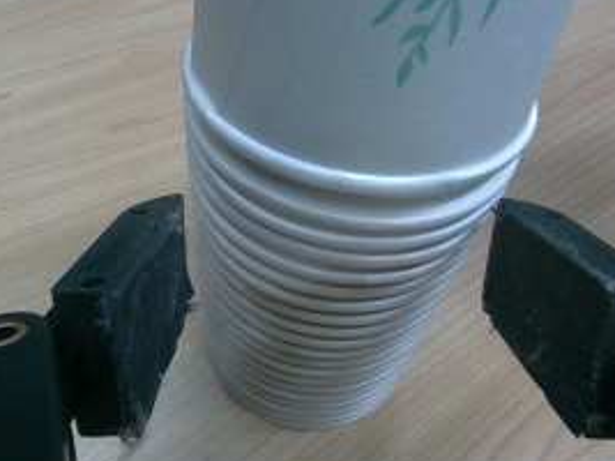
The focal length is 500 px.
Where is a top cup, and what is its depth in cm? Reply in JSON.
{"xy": [371, 49], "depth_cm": 7.1}
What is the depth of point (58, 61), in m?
0.285
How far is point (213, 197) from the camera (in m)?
0.086
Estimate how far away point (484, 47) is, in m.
0.070
